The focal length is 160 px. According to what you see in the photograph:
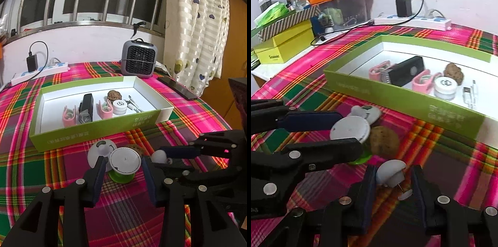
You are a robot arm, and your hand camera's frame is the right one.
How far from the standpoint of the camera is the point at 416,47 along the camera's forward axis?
254mm

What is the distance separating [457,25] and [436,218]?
1.866ft

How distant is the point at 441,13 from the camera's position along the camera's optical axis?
0.421 metres

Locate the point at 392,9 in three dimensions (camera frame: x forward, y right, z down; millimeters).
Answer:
(530, 60, -466)

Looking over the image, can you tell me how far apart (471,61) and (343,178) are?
24.4 centimetres

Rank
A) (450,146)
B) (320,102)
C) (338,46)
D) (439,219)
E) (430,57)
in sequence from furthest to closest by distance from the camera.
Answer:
(338,46), (430,57), (320,102), (450,146), (439,219)

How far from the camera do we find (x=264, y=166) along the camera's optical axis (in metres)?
0.068

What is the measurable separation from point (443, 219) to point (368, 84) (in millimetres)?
147

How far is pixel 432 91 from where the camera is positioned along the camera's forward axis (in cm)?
18.9

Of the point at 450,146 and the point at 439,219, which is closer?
the point at 439,219

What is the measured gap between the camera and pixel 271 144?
7.37 inches

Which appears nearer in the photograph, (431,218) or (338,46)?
(431,218)

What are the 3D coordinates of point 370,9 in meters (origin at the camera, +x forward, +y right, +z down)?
(0.581, -0.034, -0.507)

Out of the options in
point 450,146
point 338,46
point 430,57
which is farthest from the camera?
point 338,46

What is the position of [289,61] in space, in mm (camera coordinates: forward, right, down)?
(416, -265, -189)

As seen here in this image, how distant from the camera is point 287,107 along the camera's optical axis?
13.1 cm

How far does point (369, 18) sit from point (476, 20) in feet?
1.472

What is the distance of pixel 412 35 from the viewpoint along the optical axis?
0.354 meters

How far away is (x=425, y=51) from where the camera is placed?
24.8 cm

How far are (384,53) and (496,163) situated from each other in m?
0.266

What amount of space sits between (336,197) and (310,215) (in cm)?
5.7

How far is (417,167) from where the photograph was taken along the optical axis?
10.9 centimetres

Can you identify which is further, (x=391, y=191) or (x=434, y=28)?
(x=434, y=28)
